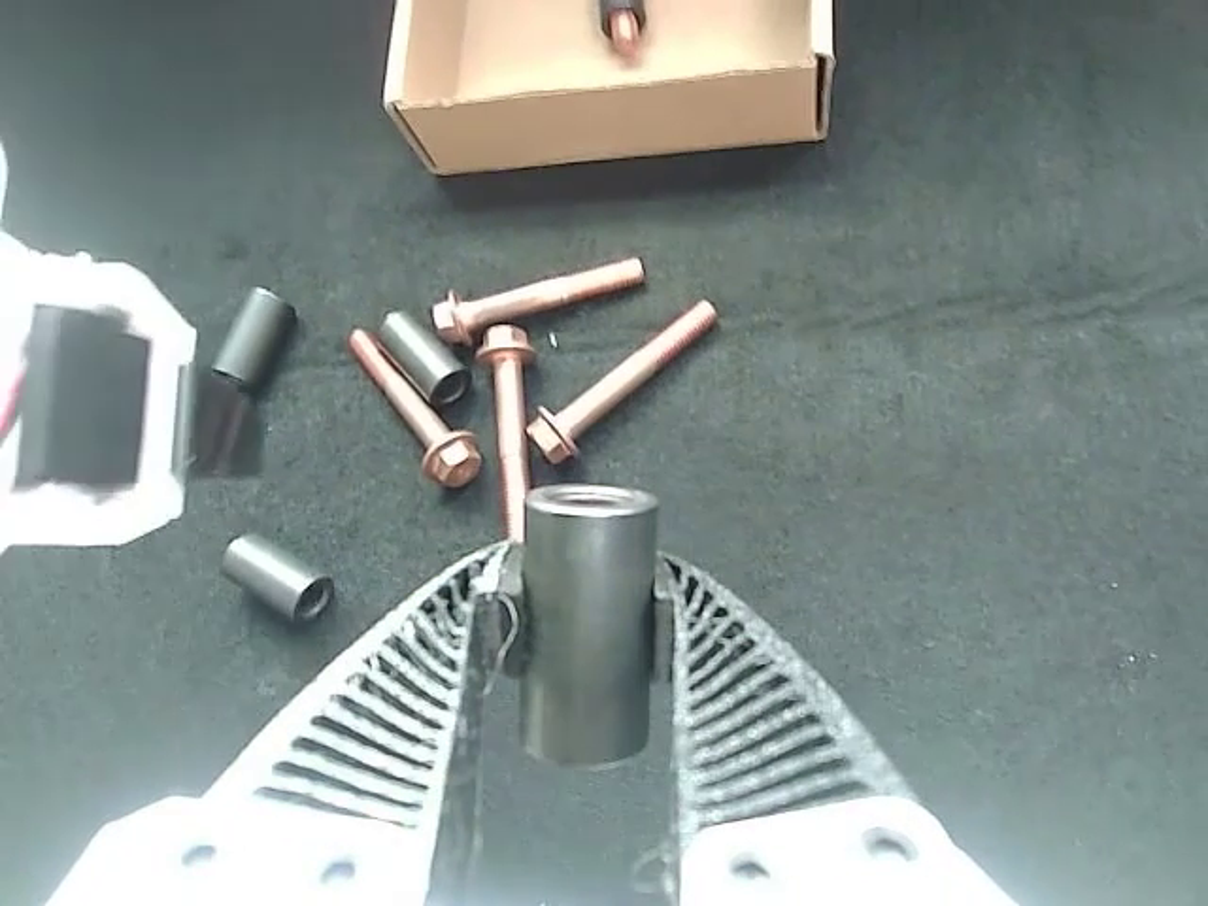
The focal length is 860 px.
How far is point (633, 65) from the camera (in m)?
0.343
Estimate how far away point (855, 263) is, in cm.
29.7
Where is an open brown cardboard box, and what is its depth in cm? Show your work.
Pixel: (604, 116)
Opposite edges: (384, 87), (831, 87)
Apparent size = 831 - 384 = 447 px
True size ≈ 15.7 cm
Depth = focal length × true size / apparent size = 860 × 15.7 / 447 = 30.2 cm
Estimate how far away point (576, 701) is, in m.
0.119
